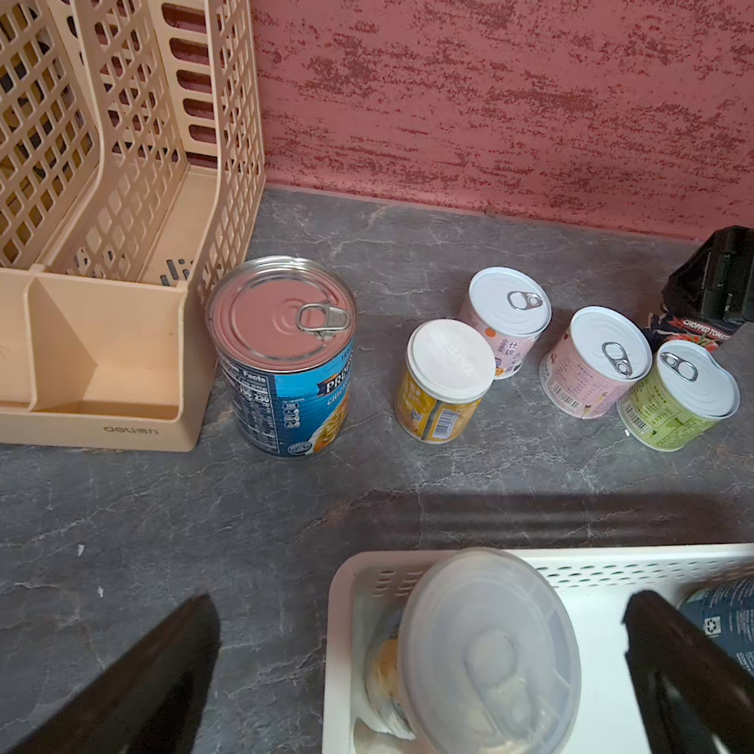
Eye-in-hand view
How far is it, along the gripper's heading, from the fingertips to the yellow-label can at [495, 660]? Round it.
3 cm
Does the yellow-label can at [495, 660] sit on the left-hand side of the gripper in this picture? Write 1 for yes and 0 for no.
0
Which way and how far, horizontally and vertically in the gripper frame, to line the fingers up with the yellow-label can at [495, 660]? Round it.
right 3 cm / down 6 cm
